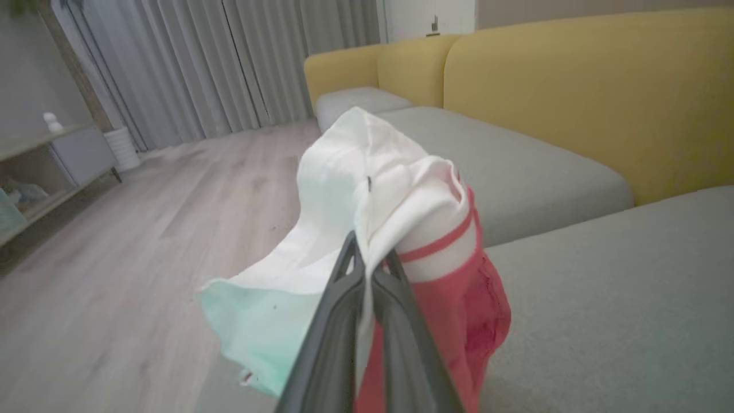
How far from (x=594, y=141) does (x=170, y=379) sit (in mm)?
1333

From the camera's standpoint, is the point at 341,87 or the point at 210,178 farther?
the point at 341,87

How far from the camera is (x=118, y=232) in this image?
58.33 inches

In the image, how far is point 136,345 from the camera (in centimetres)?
83.5

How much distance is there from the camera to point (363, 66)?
8.147 ft

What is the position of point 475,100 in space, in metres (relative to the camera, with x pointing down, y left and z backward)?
(-0.532, -0.481, -1.241)

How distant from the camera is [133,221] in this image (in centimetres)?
157.8

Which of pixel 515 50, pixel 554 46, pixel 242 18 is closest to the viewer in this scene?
pixel 554 46

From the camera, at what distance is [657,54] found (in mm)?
575

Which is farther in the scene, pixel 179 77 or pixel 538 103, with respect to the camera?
pixel 179 77

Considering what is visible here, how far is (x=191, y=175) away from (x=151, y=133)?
146.4 cm

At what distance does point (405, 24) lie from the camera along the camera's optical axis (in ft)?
7.888

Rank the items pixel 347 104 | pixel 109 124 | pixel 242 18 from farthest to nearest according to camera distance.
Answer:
pixel 242 18
pixel 109 124
pixel 347 104

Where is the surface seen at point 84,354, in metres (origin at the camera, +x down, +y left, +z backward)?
(0.422, 0.887, -0.824)

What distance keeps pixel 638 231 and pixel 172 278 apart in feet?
4.548

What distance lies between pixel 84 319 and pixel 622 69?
71.40 inches

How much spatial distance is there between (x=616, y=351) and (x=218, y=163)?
101.43 inches

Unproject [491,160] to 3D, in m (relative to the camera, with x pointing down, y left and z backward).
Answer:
(-0.158, -0.333, -0.749)

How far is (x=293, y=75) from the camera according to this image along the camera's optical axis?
309.6 cm

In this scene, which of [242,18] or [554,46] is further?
[242,18]

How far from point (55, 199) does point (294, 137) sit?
1.744 metres

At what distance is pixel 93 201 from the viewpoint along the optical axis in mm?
1940

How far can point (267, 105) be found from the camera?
124.90 inches
